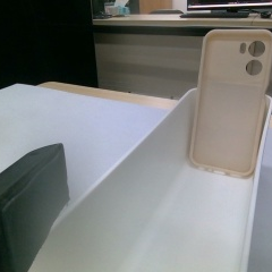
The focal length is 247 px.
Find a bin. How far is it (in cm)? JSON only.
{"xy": [160, 215], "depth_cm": 25.9}
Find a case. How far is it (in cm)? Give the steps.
Position in the image: (230, 107)
Edges: (219, 171), (240, 30)
Apparent size = √((240 − 219)² + (171 − 30)²) = 143 px
True size ≈ 17.0 cm
Distance = focal length × true size / apparent size = 247 × 17.0 / 143 = 29.4 cm
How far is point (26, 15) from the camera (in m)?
1.438
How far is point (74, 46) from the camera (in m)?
1.429
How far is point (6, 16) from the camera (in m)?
1.362
